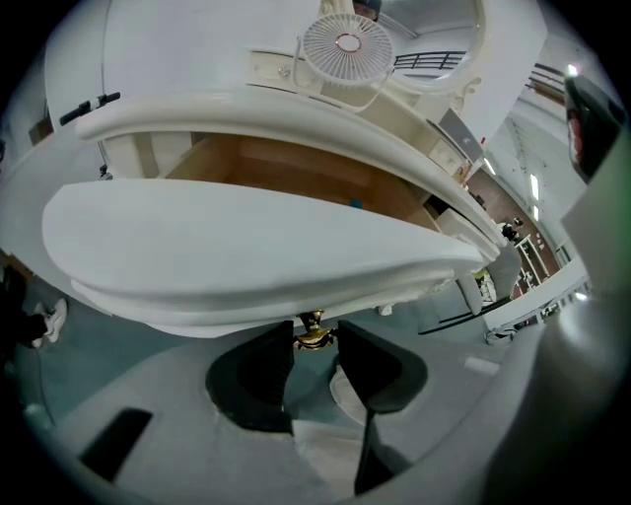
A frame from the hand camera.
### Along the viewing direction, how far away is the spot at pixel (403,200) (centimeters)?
It's about 22.0cm away.

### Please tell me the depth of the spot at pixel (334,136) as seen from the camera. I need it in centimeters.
I'd say 9.6cm.

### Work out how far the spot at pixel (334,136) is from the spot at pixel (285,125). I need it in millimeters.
37mm

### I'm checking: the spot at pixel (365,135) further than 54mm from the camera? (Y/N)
Y

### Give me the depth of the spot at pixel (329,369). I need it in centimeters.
That's 57.8cm.

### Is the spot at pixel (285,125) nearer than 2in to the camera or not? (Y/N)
N

